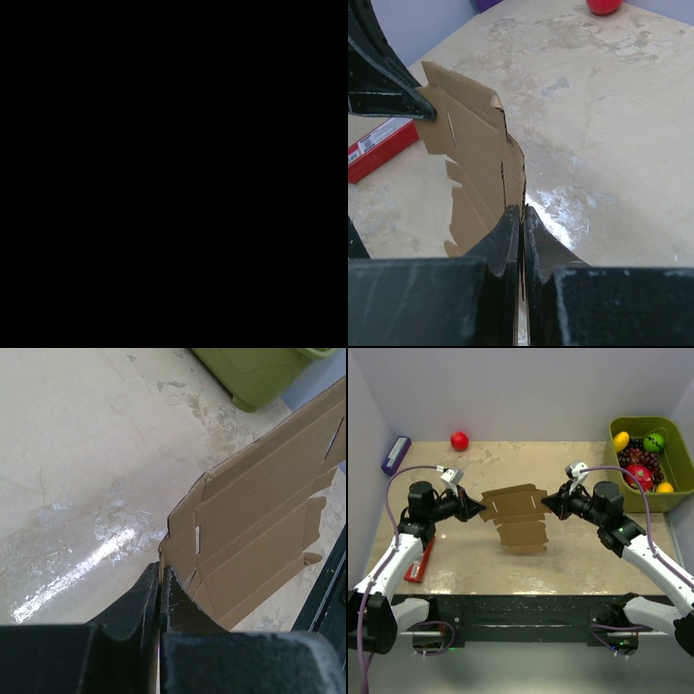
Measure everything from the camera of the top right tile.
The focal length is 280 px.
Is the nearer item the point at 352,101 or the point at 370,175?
the point at 352,101

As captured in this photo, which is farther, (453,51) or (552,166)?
(453,51)

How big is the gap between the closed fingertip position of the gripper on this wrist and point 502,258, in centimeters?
7.1

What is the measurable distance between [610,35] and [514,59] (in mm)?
199

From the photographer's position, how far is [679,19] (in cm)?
53.7

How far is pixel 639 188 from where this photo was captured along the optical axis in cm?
40.0

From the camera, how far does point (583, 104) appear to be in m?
0.50

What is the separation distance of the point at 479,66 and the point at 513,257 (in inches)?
23.73

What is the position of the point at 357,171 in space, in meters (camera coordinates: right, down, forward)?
(-0.305, -0.002, 0.530)

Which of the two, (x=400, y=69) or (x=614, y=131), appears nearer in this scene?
(x=400, y=69)

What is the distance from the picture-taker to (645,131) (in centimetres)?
44.1

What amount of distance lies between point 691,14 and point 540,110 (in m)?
0.33

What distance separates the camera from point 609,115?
1.550ft

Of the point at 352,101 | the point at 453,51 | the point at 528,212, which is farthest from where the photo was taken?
the point at 453,51

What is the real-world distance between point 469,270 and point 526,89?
21.45 inches

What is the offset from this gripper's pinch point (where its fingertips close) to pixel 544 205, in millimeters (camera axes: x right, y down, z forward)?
(35, 29, 276)

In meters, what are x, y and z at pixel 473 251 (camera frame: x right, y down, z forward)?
(-0.014, 0.024, 0.086)

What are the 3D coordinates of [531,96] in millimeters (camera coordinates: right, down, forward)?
(20, -143, 537)

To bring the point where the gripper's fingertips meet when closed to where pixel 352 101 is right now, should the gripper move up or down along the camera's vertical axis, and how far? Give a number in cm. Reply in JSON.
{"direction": "up", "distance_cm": 8.8}

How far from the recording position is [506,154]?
15.8cm

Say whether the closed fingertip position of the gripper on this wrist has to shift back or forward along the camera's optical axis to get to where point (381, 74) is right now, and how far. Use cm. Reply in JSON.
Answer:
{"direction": "forward", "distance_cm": 11.4}

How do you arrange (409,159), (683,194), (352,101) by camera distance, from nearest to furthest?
(352,101), (683,194), (409,159)

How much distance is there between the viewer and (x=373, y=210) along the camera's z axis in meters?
0.50

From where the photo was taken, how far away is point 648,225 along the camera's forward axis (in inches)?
14.70

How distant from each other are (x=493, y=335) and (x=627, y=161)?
409 mm

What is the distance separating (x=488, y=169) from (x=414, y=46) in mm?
629

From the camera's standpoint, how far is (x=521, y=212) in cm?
12.9
